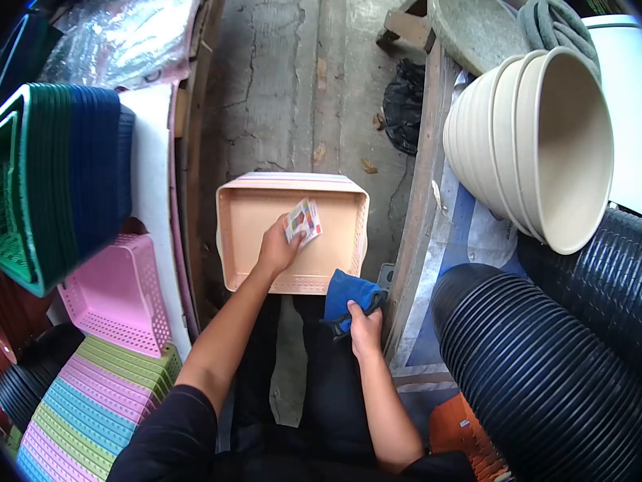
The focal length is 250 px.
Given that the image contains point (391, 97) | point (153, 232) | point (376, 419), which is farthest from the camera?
point (391, 97)

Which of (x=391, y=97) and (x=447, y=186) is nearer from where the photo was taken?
(x=447, y=186)

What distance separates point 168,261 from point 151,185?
0.501ft

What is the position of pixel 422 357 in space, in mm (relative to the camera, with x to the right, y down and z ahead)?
(250, 288, 528)

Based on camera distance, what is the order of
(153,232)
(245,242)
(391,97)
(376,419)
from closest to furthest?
1. (376,419)
2. (153,232)
3. (245,242)
4. (391,97)

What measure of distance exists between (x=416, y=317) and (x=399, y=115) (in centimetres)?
64.7

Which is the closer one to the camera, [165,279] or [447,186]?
[447,186]

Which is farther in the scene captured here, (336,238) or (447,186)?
(336,238)

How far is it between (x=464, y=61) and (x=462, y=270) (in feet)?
1.225

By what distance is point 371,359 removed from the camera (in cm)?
40.2

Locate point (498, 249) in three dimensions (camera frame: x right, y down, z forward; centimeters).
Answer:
(38.5, 1.7, 43.8)

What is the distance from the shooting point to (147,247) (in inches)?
14.98

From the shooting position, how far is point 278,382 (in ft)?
3.921

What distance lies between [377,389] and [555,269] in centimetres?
38.6

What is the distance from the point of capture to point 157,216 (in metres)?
0.391

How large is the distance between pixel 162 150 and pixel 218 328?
12.52 inches

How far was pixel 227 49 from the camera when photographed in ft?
2.048

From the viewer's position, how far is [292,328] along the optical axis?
108.9cm

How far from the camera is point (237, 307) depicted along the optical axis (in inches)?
15.07

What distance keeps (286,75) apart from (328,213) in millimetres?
520

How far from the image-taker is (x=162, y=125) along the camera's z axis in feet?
1.090

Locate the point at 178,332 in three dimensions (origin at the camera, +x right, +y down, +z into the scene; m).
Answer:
(-0.335, 0.211, 0.480)

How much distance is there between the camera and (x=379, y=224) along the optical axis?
92.8cm
